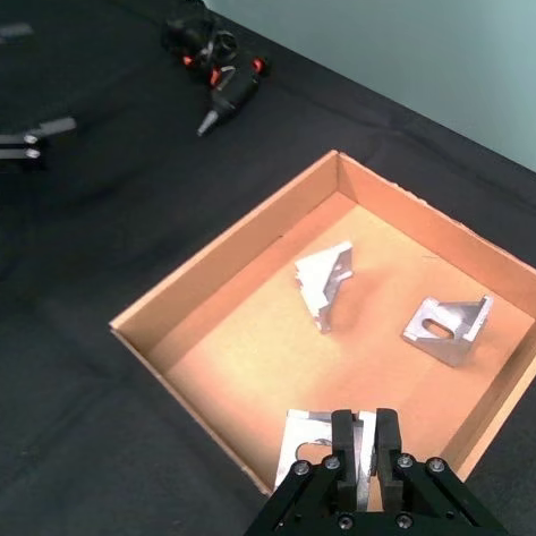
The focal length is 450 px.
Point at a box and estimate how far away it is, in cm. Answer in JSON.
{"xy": [226, 332], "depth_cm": 29.7}
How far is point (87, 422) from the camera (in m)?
0.264
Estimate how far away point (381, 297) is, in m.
0.314
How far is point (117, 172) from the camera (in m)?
0.380
